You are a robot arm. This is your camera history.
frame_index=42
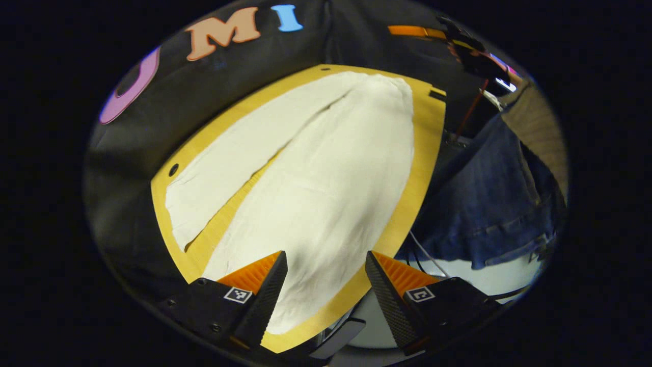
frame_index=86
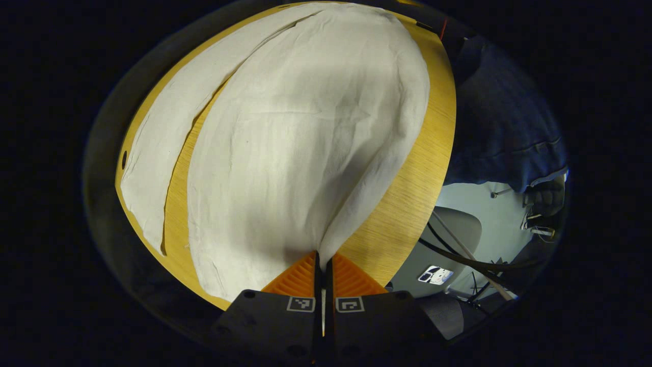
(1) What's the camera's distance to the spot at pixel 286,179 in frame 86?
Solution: 5.2 inches
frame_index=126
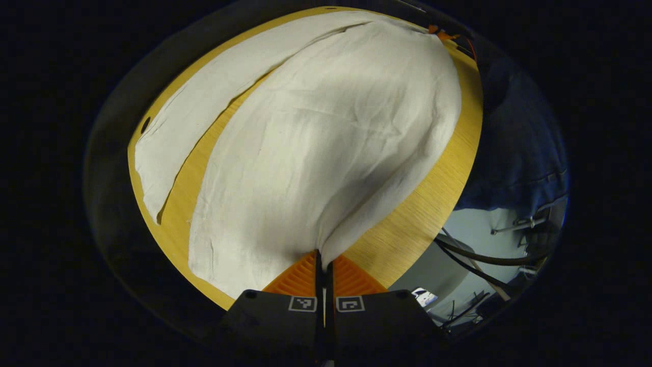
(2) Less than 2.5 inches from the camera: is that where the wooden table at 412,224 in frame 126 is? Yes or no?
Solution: no
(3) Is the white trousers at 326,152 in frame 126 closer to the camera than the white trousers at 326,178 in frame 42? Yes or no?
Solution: yes
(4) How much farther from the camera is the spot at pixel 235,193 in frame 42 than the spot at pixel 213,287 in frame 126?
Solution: 5.0 inches
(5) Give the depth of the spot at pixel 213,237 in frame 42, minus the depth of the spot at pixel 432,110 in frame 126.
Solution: 3.7 inches
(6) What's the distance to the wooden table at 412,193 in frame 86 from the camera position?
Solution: 5.0 inches
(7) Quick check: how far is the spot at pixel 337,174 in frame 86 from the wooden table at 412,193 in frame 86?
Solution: 2.7 inches
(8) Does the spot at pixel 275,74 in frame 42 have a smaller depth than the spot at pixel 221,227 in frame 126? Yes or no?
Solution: no
